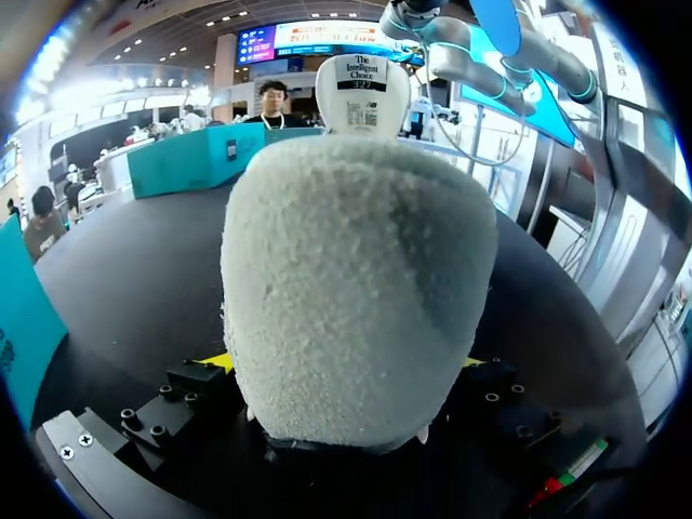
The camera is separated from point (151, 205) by 0.358 meters.
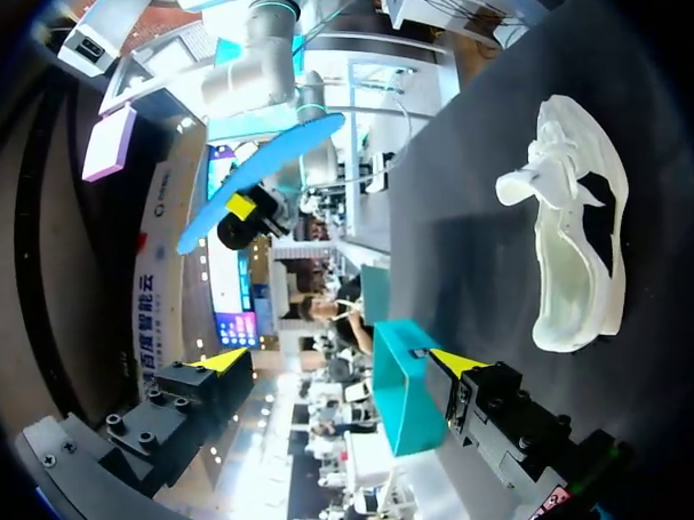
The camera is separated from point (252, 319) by 6.319 meters.
